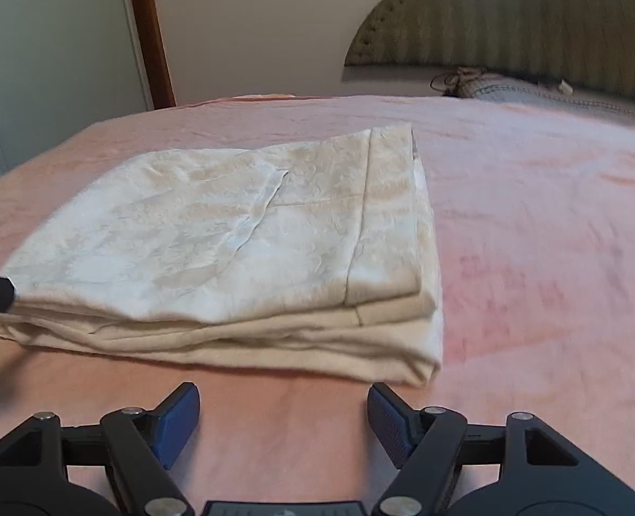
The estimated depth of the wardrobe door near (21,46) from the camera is 79.2 cm.
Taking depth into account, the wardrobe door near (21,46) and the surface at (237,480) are 125.9 cm apart.
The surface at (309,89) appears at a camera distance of 137.9 cm.
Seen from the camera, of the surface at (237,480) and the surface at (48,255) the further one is the surface at (48,255).
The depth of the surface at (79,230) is 24.0 cm.
